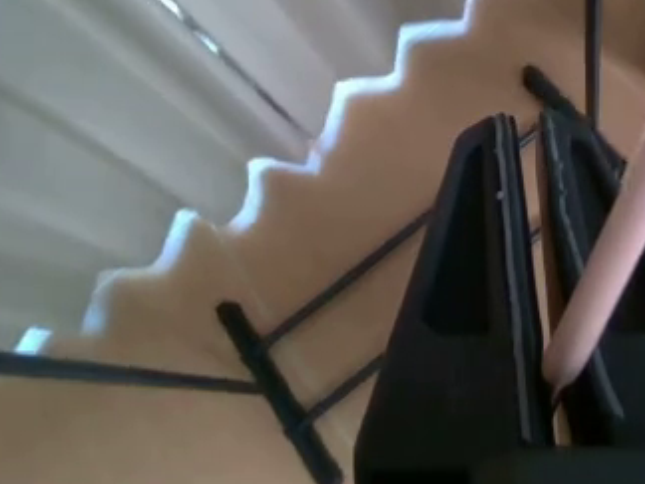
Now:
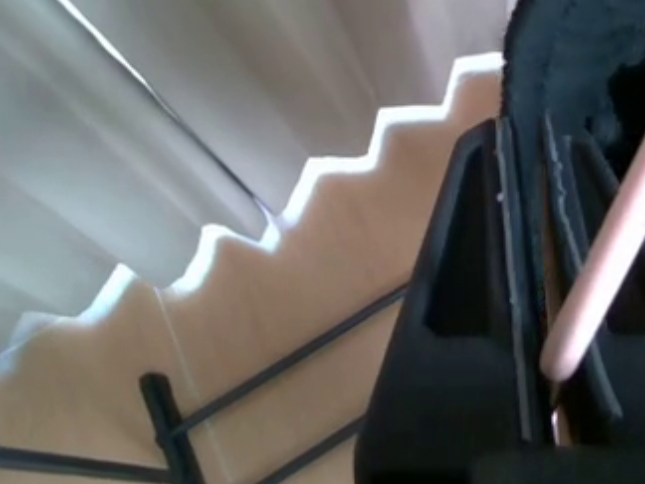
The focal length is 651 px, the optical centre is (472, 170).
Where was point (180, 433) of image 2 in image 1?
[261, 352]
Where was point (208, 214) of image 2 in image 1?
[252, 146]
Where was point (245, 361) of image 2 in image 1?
[310, 281]
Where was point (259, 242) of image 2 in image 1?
[305, 165]
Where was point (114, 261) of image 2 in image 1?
[174, 207]
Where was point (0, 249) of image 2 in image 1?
[72, 201]
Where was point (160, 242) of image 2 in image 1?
[212, 178]
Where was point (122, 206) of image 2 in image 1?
[175, 148]
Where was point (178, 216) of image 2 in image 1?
[225, 153]
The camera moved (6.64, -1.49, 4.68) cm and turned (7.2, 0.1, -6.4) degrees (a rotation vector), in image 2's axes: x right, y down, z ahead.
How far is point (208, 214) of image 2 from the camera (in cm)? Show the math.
Match in image 1: (252, 146)
Lens distortion: small
With the camera's turn undone = (252, 146) rotated by (-7.2, -0.1, 6.4) degrees = (250, 203)
Disparity in x = 250 - 208 = 42 px
Pixels from centre = 250 - 472 = -222 px
Depth = (focal length * move right - pixels from centre * move ahead) / disparity = (651 * 6.64 - (-222) * 4.68) / 42 = (4322.64 - (-1038.96)) / 42 = 5361.6 / 42 = 127.7 cm
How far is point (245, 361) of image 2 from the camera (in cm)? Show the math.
Match in image 1: (310, 281)
Lens distortion: small
With the camera's turn undone = (310, 281) rotated by (-7.2, -0.1, 6.4) degrees = (288, 348)
Disparity in x = 288 - 245 = 43 px
Pixels from centre = 288 - 472 = -184 px
Depth = (focal length * move right - pixels from centre * move ahead) / disparity = (651 * 6.64 - (-184) * 4.68) / 43 = (4322.64 - (-861.12)) / 43 = 5183.76 / 43 = 120.6 cm
